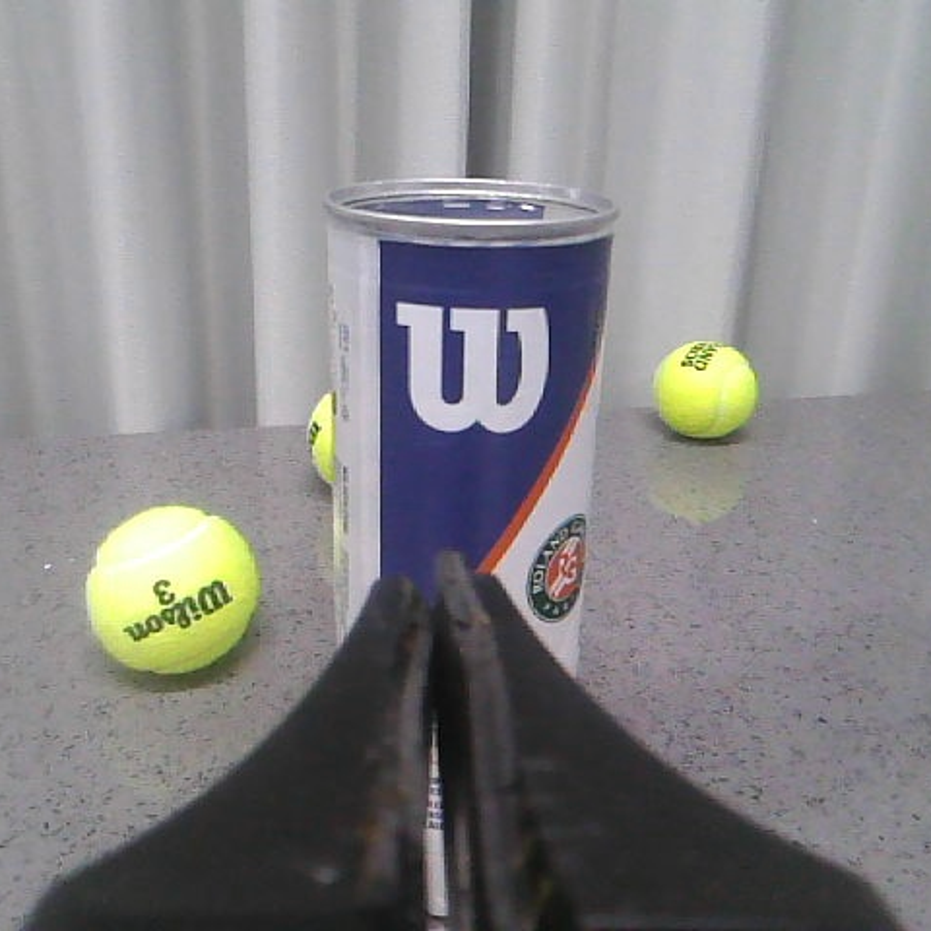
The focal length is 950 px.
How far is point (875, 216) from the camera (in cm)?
72.0
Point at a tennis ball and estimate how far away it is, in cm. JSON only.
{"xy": [171, 590], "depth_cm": 37.0}
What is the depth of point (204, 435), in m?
0.66
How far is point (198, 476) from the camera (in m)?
0.59
